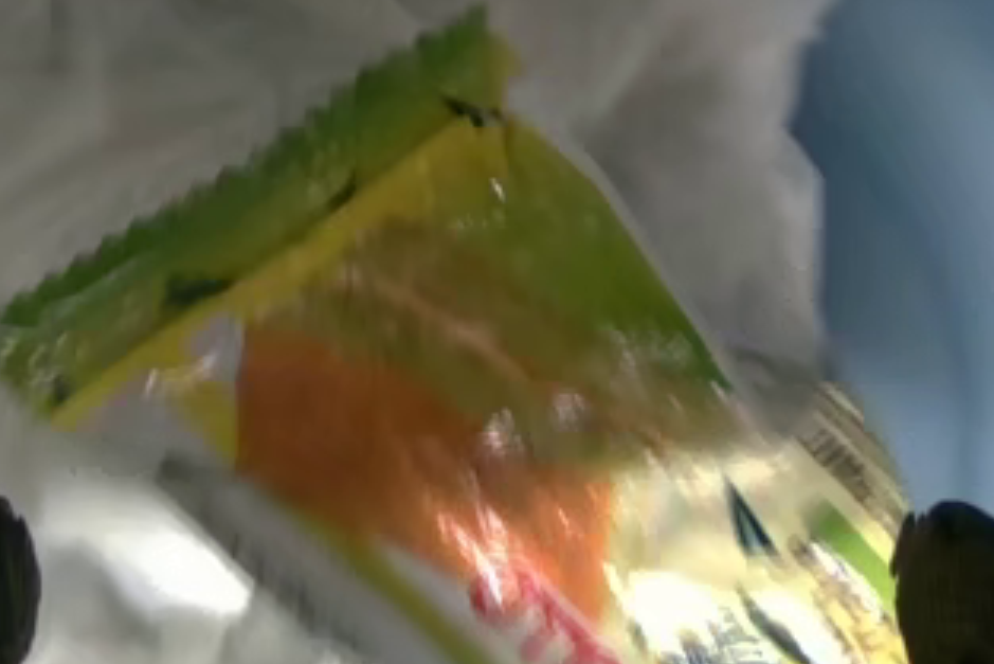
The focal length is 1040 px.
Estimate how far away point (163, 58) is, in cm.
9.3
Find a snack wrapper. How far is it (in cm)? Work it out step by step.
Pixel: (382, 347)
Opposite edges: (346, 649), (690, 324)
Size in the image = √((690 - 346)² + (649 - 324)²) = 473 px
True size ≈ 4.5 cm
Depth = focal length × true size / size in the image = 1040 × 4.5 / 473 = 9.9 cm
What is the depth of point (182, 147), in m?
0.092
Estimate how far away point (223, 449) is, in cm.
9.4
